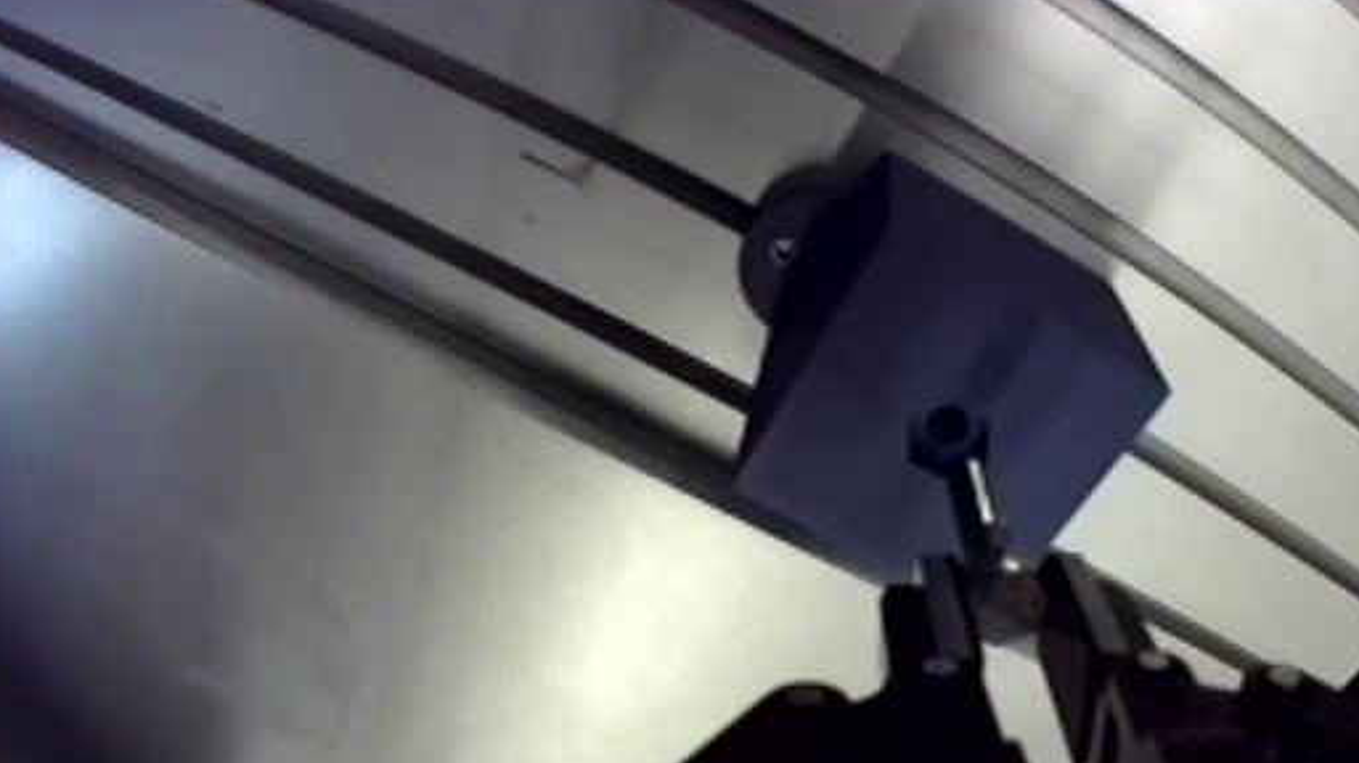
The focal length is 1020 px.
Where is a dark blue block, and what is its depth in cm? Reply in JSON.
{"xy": [941, 313], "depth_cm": 21.2}
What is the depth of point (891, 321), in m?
0.21
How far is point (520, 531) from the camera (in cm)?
32.4
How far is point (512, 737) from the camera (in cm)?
37.6
